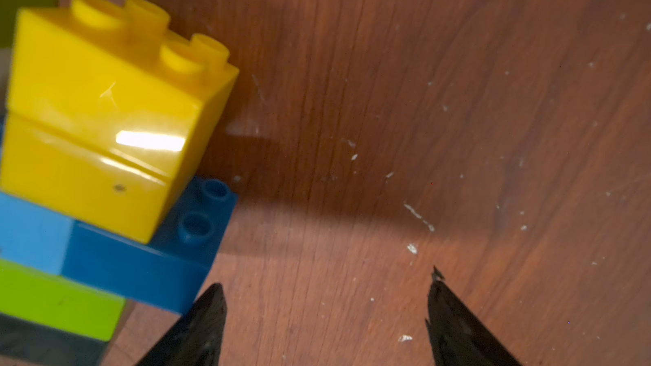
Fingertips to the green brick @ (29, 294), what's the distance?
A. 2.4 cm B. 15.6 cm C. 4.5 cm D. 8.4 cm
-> D
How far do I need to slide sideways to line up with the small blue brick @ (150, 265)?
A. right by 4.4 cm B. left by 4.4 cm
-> B
